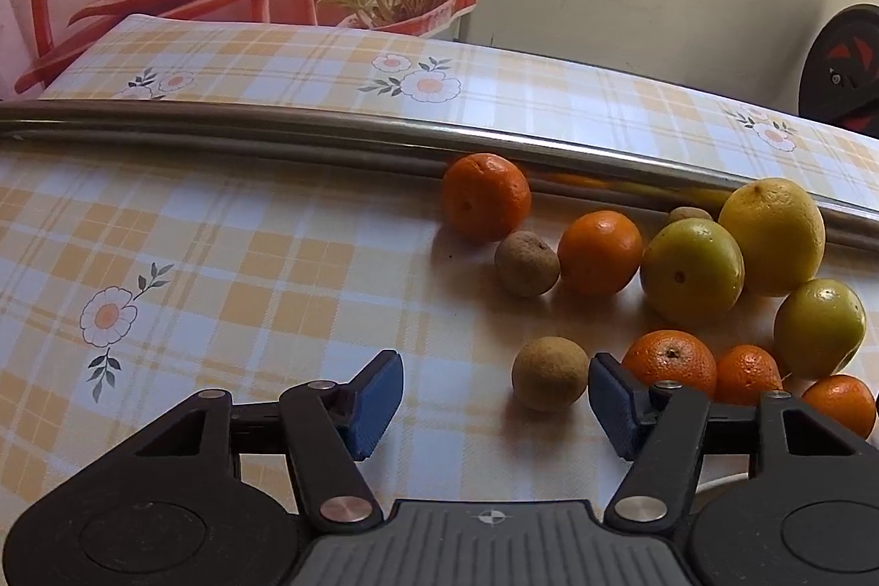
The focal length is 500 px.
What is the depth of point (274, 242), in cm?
20.8
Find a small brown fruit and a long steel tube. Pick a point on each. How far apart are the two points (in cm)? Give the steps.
Small brown fruit: pixel (548, 372), depth ~ 16.6 cm
Long steel tube: pixel (235, 126), depth ~ 22.4 cm
Difference in the image plane ~ 18.0 cm
Depth difference = 22.4 - 16.6 = 5.8 cm
Distance = sqrt(difference in the image plane**2 + depth difference**2) = sqrt(18.0**2 + 5.8**2) = 18.9 cm
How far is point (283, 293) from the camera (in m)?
0.19
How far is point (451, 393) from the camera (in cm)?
17.7
